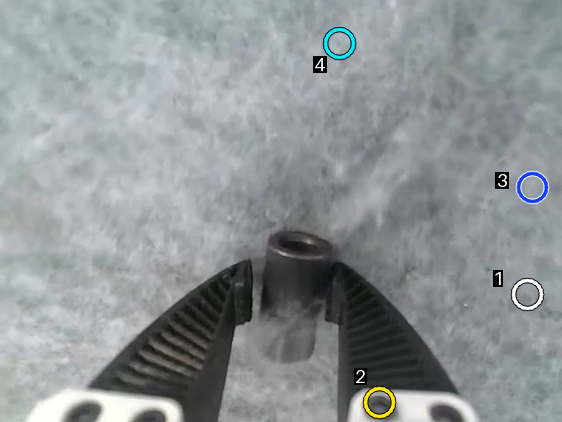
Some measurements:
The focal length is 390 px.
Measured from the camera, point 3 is 114mm away.
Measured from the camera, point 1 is 125mm away.
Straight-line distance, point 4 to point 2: 84mm.
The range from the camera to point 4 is 103mm.
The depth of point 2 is 76mm.
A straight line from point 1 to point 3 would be 35mm long.
